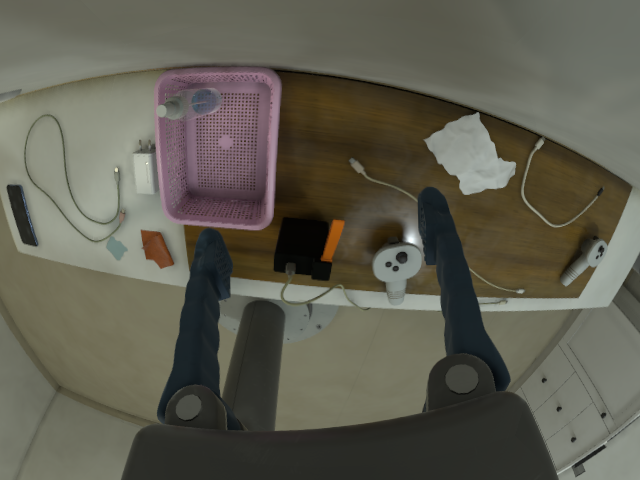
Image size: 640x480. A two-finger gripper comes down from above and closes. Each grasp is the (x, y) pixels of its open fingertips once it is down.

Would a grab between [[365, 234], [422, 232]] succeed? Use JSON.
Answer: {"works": false, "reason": "slips"}

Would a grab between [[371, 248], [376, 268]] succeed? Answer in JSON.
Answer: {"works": false, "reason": "too_narrow"}

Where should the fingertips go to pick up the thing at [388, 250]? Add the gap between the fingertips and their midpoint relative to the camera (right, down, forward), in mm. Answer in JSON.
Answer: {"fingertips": [[365, 257], [420, 244]], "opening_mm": 89, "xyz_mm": [114, 17, 439]}

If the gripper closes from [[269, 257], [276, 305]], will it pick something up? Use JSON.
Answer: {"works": false, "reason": "slips"}

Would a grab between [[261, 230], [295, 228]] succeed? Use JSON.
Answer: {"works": false, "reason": "misses"}

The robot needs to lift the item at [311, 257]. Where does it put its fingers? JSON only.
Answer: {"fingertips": [[273, 281], [303, 279]]}

